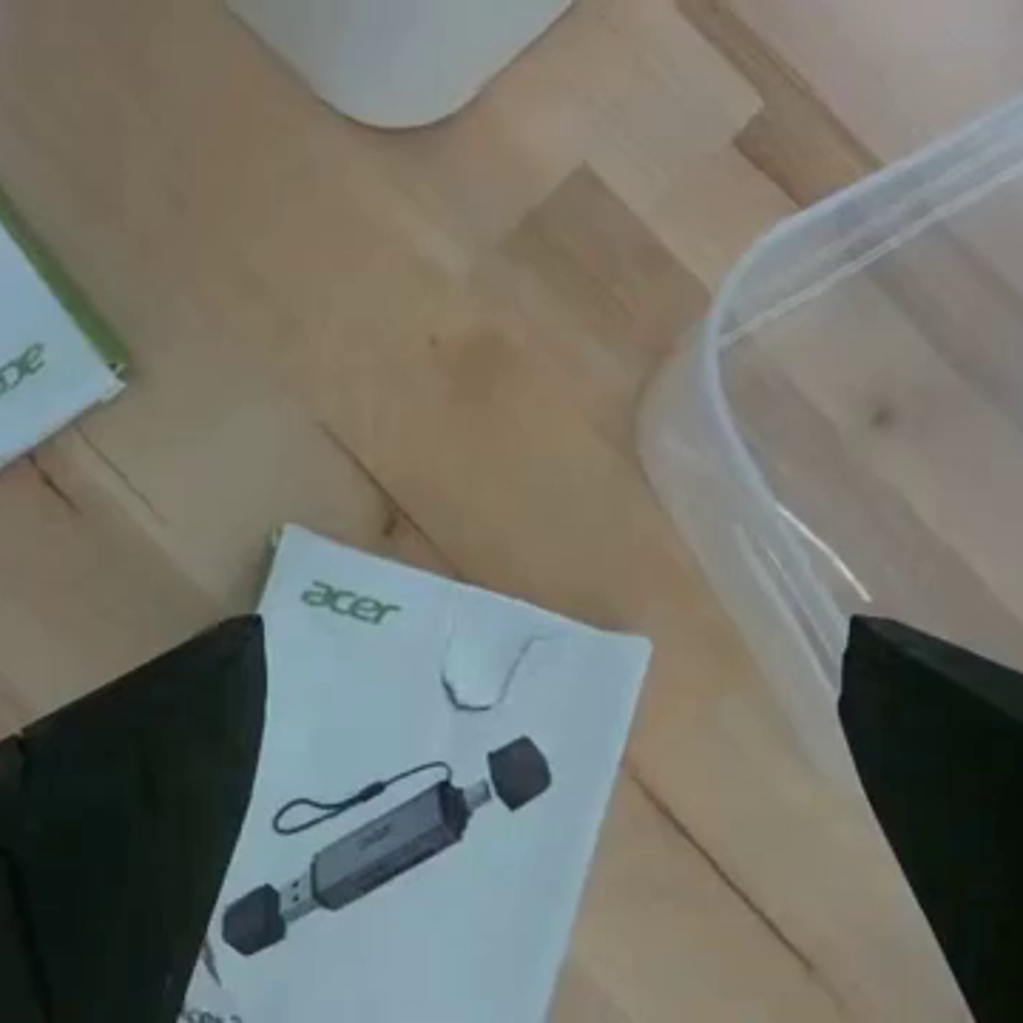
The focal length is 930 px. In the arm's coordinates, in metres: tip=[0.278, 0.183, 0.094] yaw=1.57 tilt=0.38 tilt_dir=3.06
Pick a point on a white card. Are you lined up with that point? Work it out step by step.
White card: at (407, 811)
Where the gripper would land: (520, 608)
Gap right in the picture ≈ -0.024 m
Gap up in the picture ≈ -0.042 m
Picture right, in the arm's axes = (cos(yaw), sin(yaw)) = (cos(1.57), sin(1.57)) = (0.001, 1.000)
Picture up, in the arm's axes = (-sin(yaw), cos(yaw)) = (-1.000, 0.001)
Move = gap right × picture right + gap up × picture up = -0.024 × (0.001, 1.000) + (-0.042) × (-1.000, 0.001) = (0.042, -0.024) m
Target = tip + move = (0.278, 0.183) + (0.042, -0.024) = (0.320, 0.159) m
Distance to move = √(0.042² + (-0.024)²) = 0.048 m
Lined up (within 0.02 m)? 0.048 ≥ 0.02, so no
